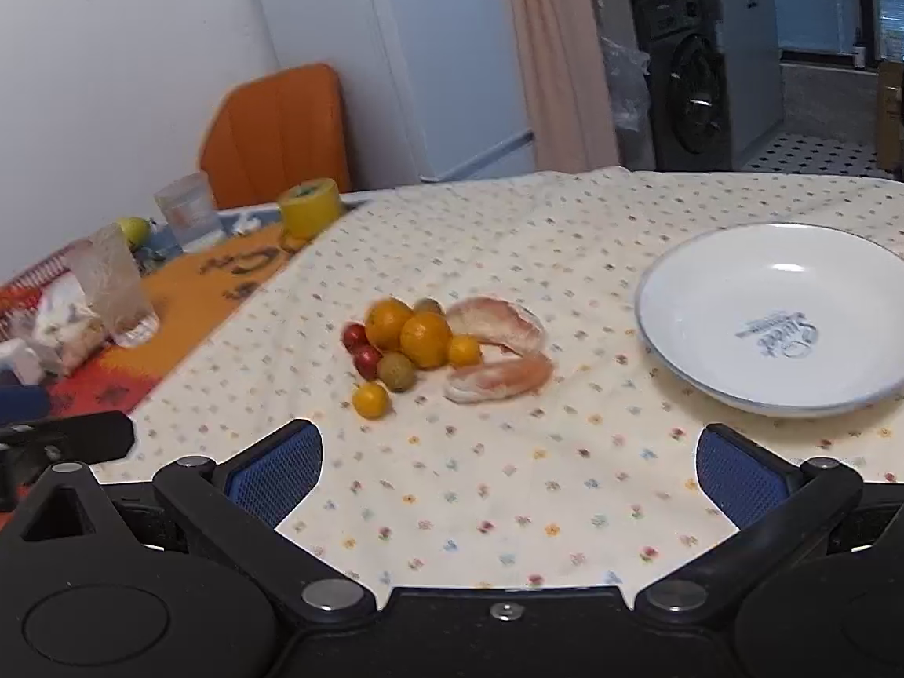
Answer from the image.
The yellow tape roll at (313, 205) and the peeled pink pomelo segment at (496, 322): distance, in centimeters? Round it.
37 centimeters
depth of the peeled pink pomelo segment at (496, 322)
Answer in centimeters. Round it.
44 centimeters
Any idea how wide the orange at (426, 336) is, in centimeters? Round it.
3 centimeters
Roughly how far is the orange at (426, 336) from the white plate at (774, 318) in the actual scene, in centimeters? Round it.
25 centimeters
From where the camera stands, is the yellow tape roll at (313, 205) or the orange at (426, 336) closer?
the orange
